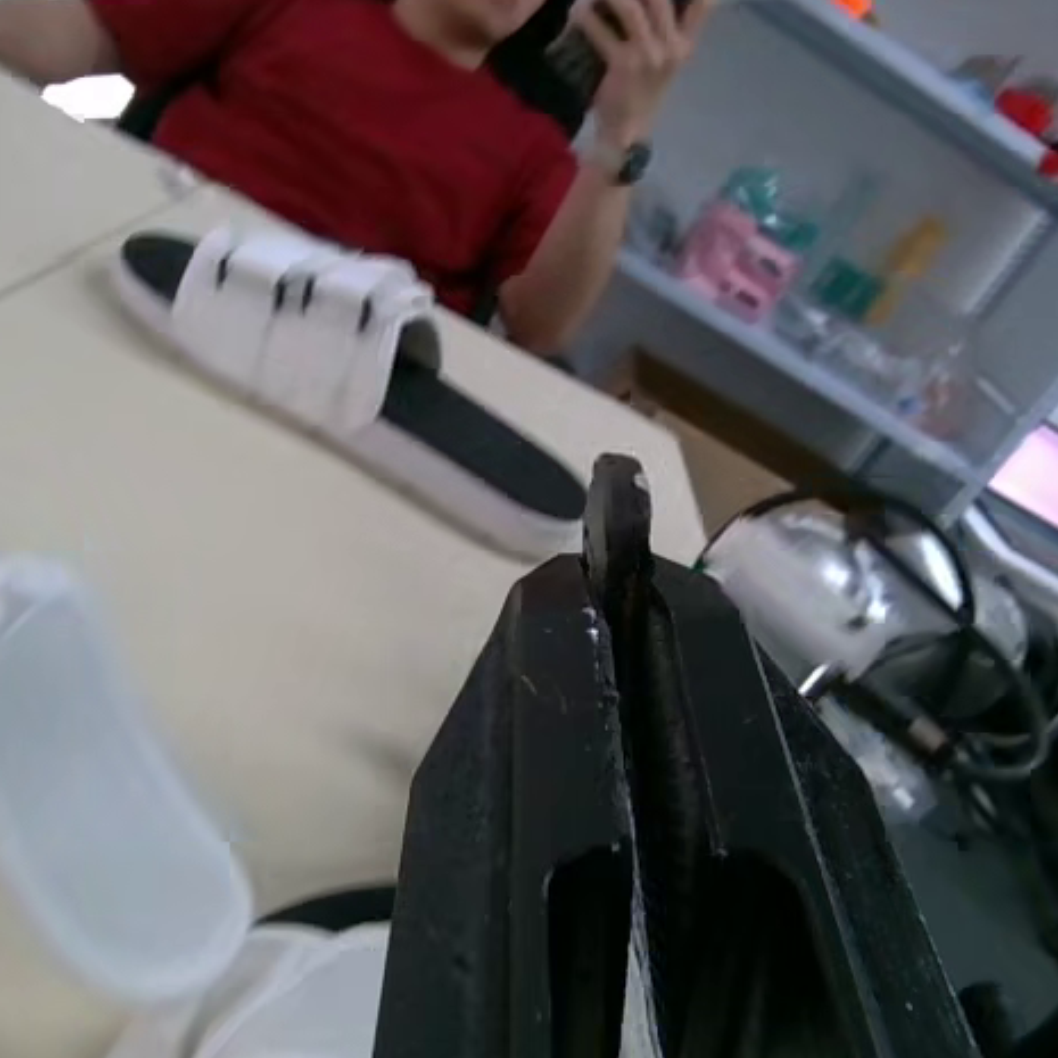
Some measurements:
**Question:** What's the white woven strap seen at 296,319's width?
a. 106.3cm b. 10.0cm c. 48.4cm d. 22.0cm
**Answer:** b

**Question:** How far does the white woven strap seen at 296,319 lie from the point of view of this shot?
a. 84.2cm b. 40.1cm
**Answer:** b

